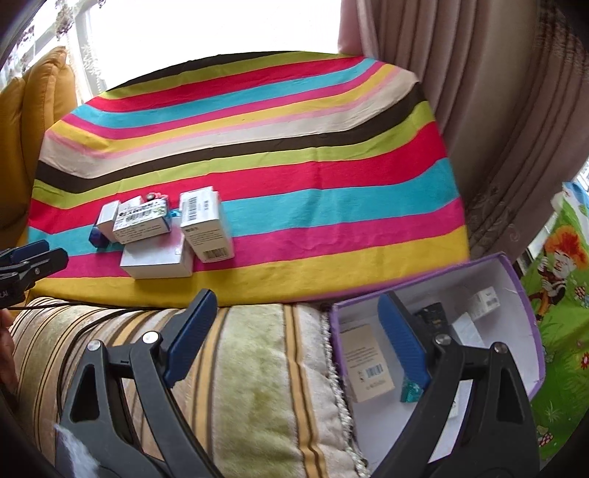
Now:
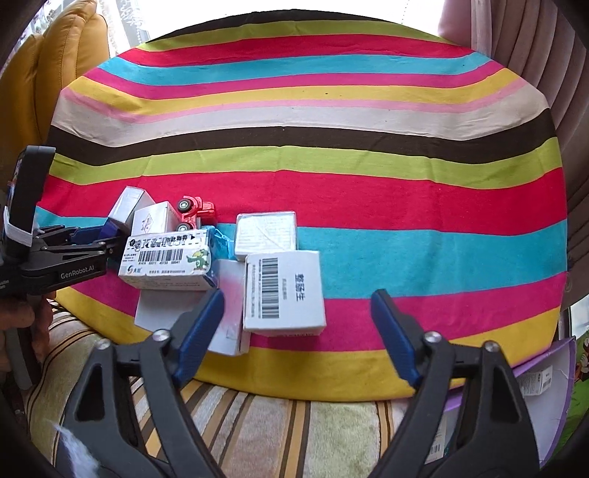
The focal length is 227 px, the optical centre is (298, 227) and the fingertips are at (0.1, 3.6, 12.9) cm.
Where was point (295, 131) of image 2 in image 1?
[219, 149]
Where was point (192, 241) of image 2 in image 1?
[156, 204]
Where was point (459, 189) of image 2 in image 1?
[341, 162]
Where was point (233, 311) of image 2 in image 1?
[179, 240]
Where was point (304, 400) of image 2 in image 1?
[227, 306]
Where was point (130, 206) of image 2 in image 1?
[112, 212]
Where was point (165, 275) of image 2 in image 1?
[141, 222]
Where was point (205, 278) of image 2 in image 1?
[163, 220]
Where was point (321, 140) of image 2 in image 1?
[237, 151]
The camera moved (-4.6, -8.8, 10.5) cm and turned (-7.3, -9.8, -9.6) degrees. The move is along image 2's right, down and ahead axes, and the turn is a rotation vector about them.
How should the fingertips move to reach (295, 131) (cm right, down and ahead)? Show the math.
Match in image 1: (219, 149)
Lens distortion: too large to triangulate
Depth by eye: about 27.6 cm
Right of the camera: about -0.5 cm
Down from the camera: about -12.6 cm
Offset = (right, down, depth) - fingertips = (-0.5, -12.6, 27.6) - (0.1, 3.6, 12.9) = (-0.6, -16.2, 14.7) cm
Would the fingertips close on that exact spot? no
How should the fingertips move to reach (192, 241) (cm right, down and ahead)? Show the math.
Match in image 1: (156, 204)
Lens distortion: too large to triangulate
Depth by eye: about 13.1 cm
Right of the camera: about -6.6 cm
Down from the camera: about 0.9 cm
Offset = (right, down, depth) - fingertips = (-6.6, 0.9, 13.1) - (0.1, 3.6, 12.9) = (-6.7, -2.7, 0.2) cm
Would the fingertips close on that exact spot? no
